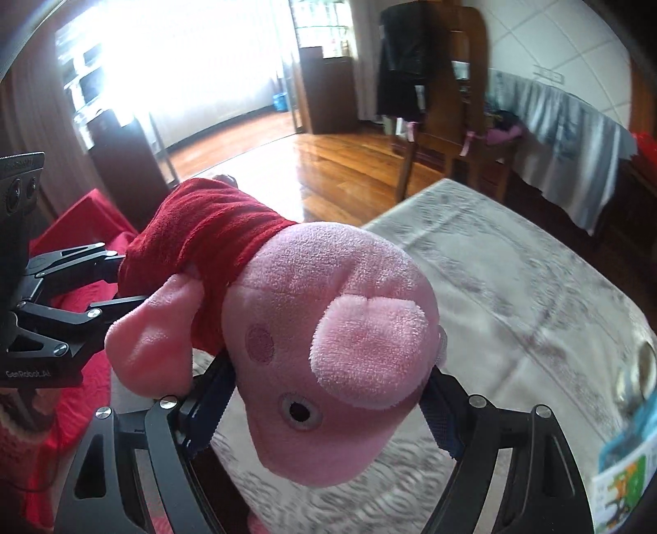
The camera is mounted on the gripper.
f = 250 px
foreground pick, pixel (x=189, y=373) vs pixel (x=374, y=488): Pixel (x=189, y=373).
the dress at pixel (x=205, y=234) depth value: 10 centimeters.
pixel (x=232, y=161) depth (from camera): 207 centimeters.
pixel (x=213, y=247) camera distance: 10 centimeters.
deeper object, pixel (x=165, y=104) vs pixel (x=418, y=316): Pixel (x=165, y=104).
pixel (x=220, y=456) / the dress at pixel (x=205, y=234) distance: 23 centimeters.
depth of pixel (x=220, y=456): 20 centimeters.
